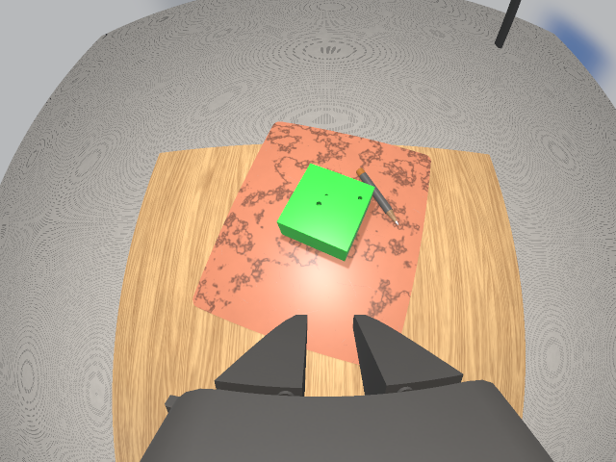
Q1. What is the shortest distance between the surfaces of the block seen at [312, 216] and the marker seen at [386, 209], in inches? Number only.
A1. 0.3

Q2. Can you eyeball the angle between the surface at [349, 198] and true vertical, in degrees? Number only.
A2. 90

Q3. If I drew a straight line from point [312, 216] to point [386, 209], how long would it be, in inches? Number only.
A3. 6.0

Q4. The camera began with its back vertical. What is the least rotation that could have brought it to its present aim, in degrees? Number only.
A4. 67

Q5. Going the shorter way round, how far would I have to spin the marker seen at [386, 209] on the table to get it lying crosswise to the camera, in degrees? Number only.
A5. 62

